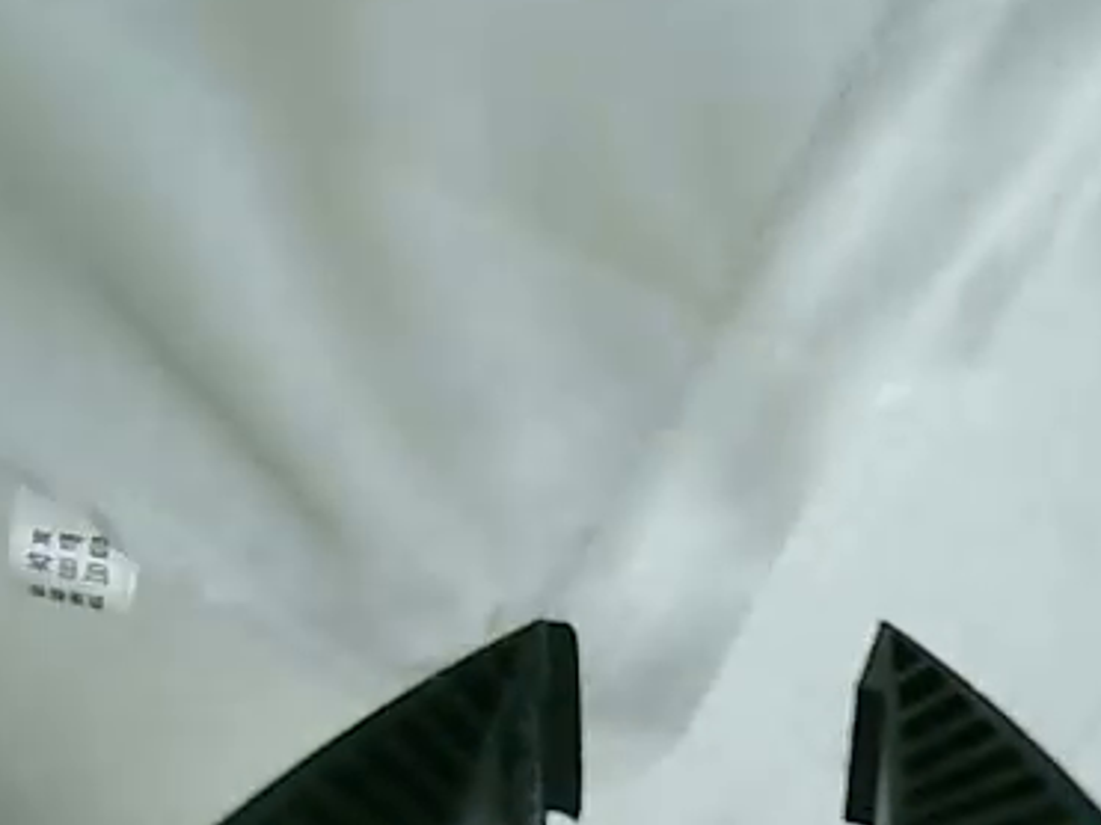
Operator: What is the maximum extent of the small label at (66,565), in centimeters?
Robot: 1.8 cm.
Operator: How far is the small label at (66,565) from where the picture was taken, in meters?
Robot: 0.182 m.
